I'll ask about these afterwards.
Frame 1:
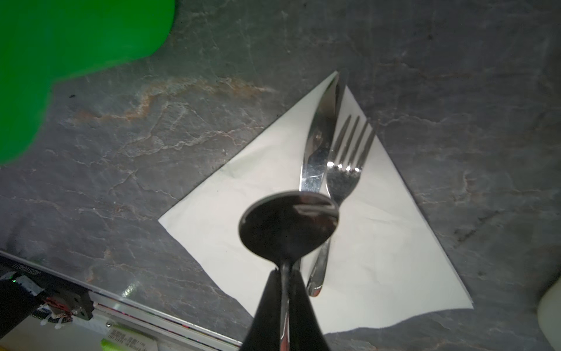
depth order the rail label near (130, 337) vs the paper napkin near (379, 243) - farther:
The rail label.
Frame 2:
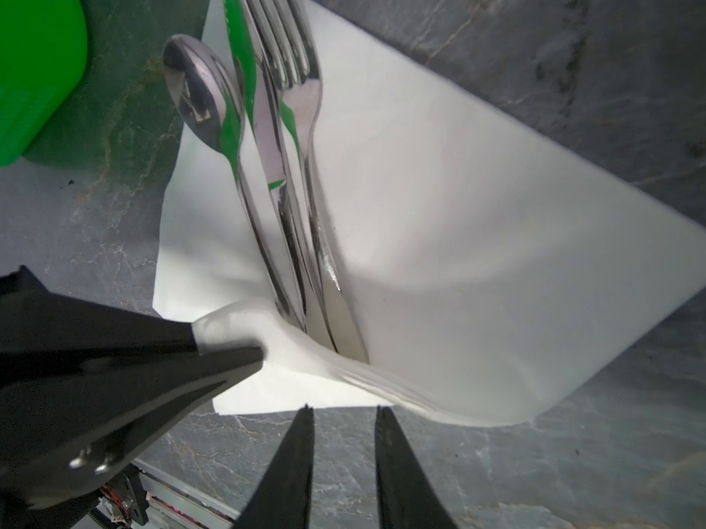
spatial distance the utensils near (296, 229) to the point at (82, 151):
189 mm.
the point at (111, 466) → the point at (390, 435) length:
113 mm.
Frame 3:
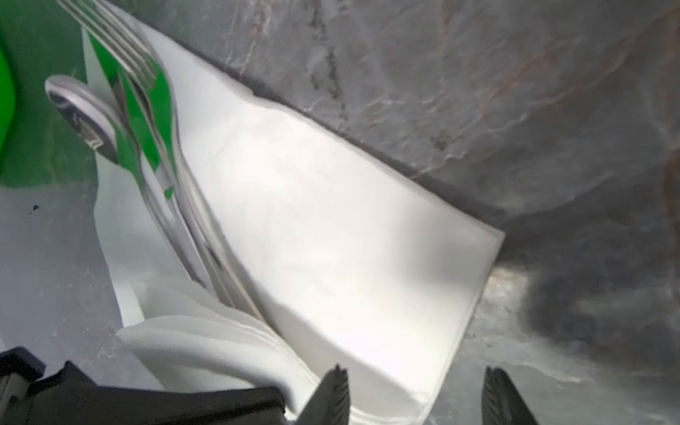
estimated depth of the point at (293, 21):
114 mm.
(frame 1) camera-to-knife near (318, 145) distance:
130 mm.
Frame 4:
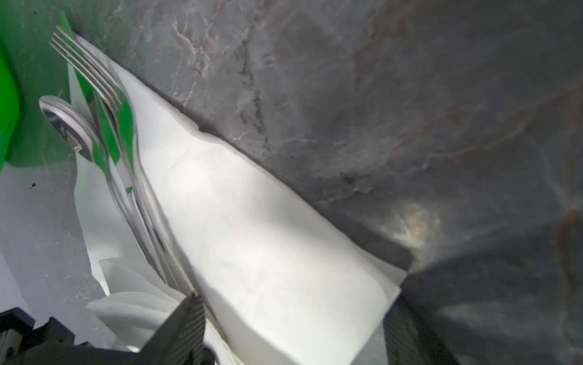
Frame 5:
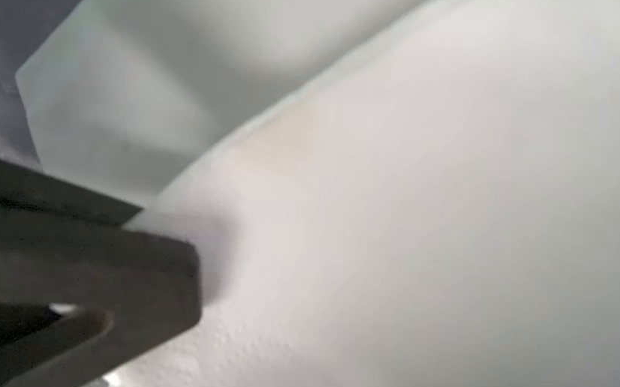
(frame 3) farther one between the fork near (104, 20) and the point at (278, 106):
The fork near (104, 20).
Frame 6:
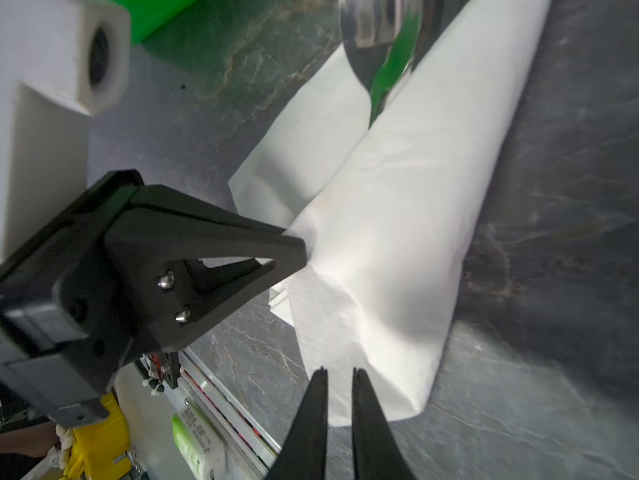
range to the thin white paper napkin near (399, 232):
111 mm.
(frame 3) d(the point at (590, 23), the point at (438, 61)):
34 mm.
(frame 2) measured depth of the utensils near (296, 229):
136 mm.
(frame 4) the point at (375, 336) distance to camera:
110 mm.
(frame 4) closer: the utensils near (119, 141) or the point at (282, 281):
The point at (282, 281).
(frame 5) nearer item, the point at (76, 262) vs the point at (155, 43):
The point at (76, 262).
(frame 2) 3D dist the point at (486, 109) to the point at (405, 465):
97 mm.
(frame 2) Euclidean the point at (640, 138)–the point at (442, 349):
86 mm.
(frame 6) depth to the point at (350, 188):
124 mm.
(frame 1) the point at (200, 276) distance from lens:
220 mm.
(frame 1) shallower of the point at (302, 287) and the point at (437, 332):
The point at (302, 287).
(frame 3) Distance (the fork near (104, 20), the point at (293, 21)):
103 mm.
